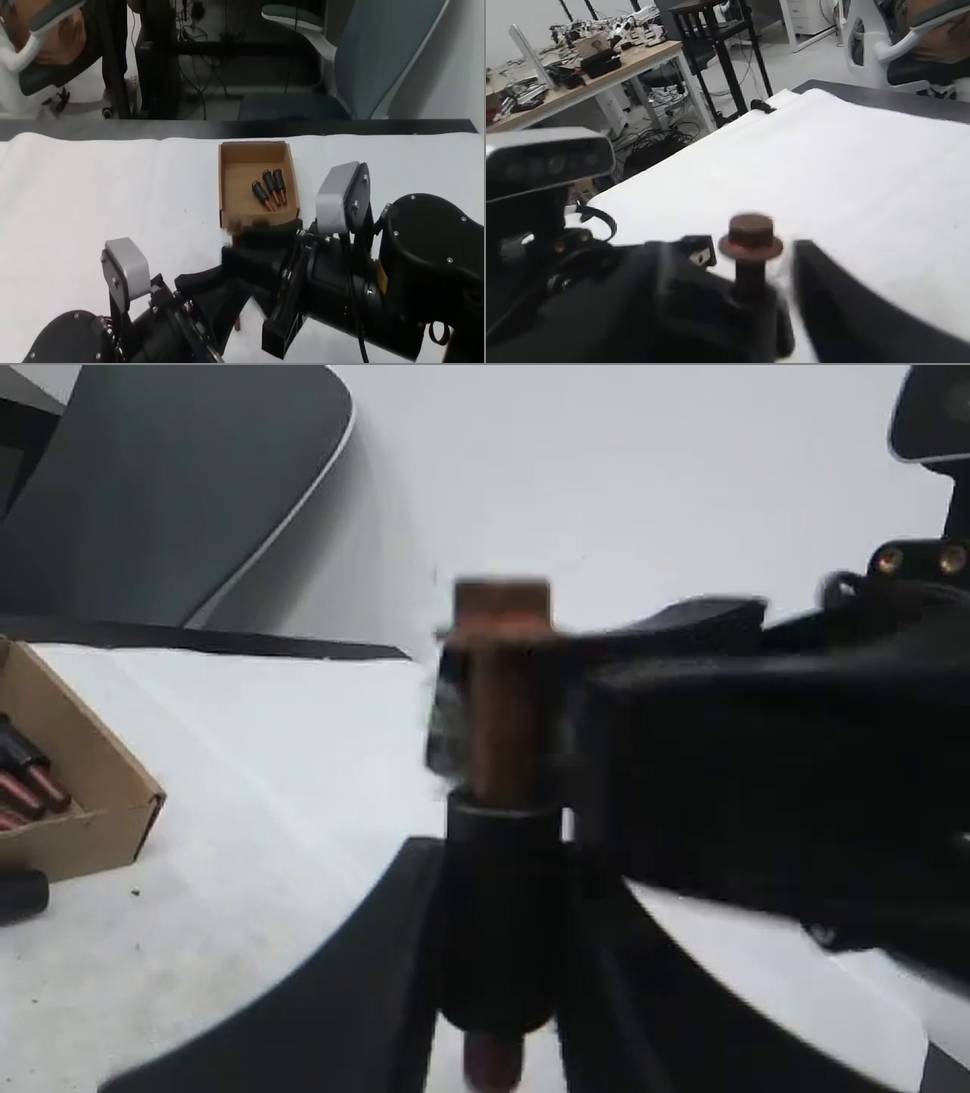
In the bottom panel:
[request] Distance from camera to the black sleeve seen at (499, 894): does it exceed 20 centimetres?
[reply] No
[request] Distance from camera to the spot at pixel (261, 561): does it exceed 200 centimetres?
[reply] No
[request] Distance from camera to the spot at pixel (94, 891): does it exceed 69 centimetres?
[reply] No
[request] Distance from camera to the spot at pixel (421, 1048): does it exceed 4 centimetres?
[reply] Yes
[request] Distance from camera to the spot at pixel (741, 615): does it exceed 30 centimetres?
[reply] No
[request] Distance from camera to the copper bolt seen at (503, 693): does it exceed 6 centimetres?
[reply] Yes
